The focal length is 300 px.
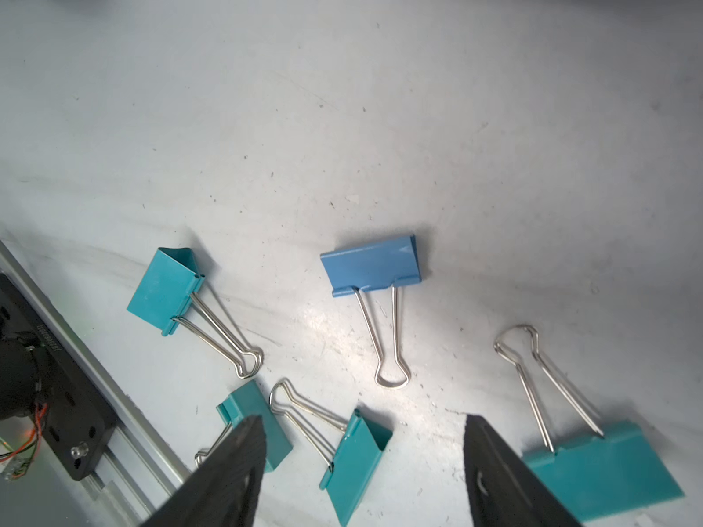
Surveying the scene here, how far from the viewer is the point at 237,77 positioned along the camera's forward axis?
20.0cm

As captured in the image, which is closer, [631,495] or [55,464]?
[631,495]

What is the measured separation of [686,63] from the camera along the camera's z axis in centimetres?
11.9

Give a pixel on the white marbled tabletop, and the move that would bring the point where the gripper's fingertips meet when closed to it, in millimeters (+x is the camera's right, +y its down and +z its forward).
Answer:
(408, 114), offset (27, -127, 65)

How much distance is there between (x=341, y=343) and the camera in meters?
0.178

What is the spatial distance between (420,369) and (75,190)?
31.2cm

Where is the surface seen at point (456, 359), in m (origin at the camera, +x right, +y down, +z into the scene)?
(0.056, 0.048, 0.155)

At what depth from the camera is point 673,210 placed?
0.399ft

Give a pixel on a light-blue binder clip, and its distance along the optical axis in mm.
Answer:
(372, 265), 159 mm

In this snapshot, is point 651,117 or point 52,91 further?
point 52,91

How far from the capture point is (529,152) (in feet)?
0.460

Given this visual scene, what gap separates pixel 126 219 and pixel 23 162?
14.8 cm

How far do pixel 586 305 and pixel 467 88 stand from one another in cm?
11.5

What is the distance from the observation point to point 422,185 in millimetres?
159

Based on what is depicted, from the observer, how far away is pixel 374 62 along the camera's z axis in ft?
0.547

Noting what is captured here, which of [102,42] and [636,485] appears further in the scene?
[102,42]

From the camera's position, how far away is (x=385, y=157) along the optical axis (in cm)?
16.6

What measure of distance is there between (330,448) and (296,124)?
0.617 feet

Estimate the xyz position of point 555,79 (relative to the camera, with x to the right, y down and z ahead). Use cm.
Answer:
(9.7, -8.1, 13.6)
